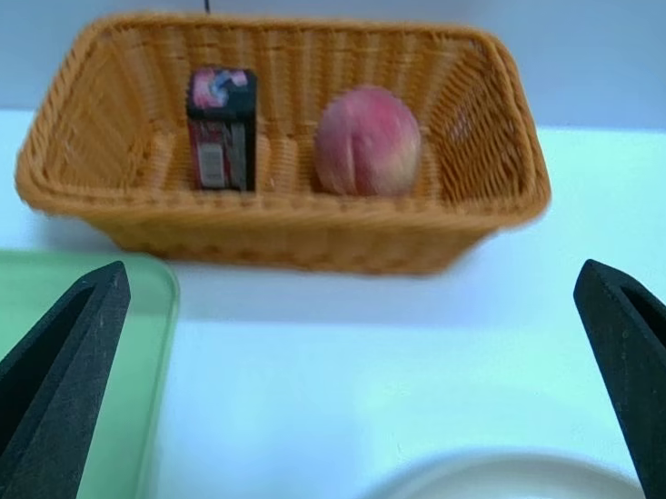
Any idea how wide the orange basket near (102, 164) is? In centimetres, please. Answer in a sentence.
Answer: The real width of the orange basket near (102, 164) is roughly 17.3 centimetres.
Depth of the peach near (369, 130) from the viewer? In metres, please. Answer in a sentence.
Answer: Seen from the camera, the peach near (369, 130) lies at a depth of 0.357 metres.
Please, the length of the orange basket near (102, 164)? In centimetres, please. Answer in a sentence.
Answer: The span of the orange basket near (102, 164) along its longest direction is 29.6 centimetres.
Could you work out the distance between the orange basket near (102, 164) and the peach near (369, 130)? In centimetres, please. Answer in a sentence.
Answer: The 3D distance between the orange basket near (102, 164) and the peach near (369, 130) comes to 17.8 centimetres.
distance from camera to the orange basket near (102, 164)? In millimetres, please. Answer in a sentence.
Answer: The camera sees the orange basket near (102, 164) at a depth of 395 millimetres.
